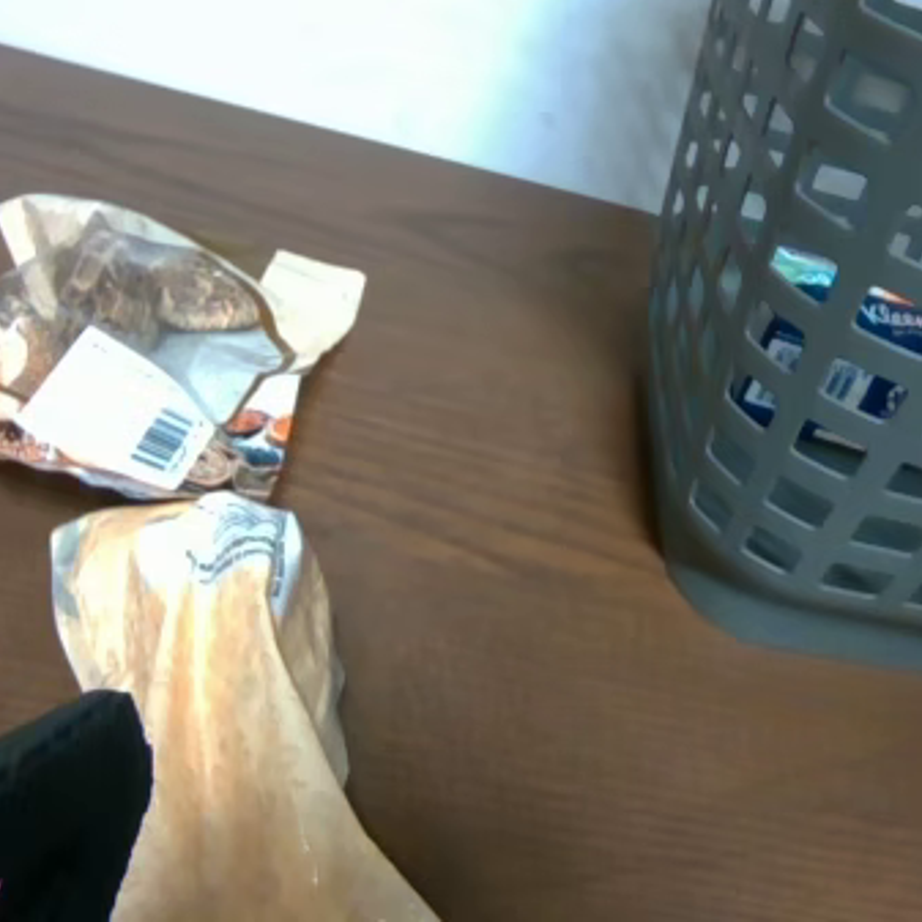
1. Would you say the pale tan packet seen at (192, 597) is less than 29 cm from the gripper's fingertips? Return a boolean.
True
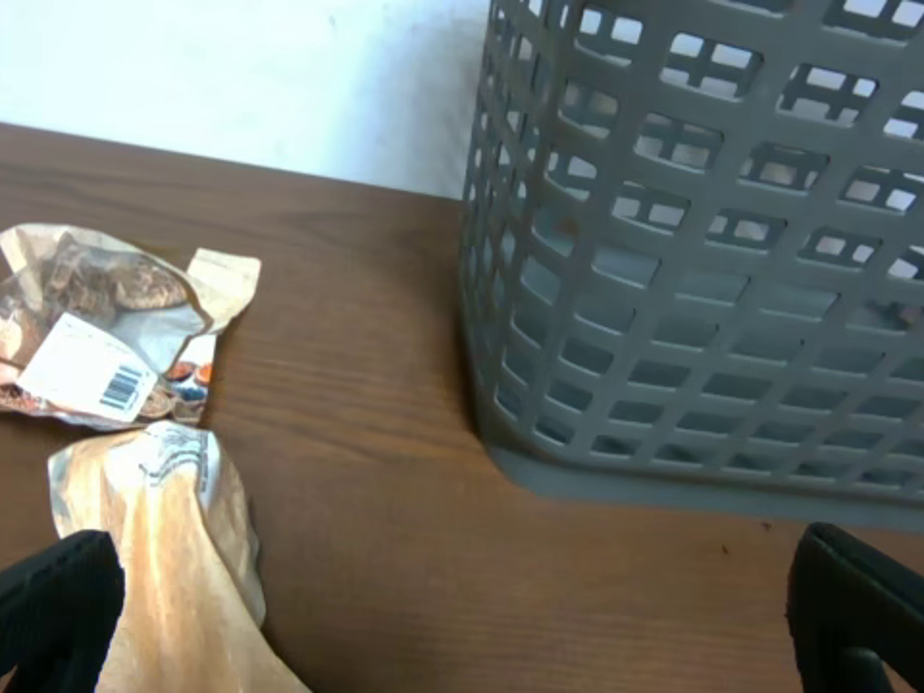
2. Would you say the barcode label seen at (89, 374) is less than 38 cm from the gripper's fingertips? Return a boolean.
True
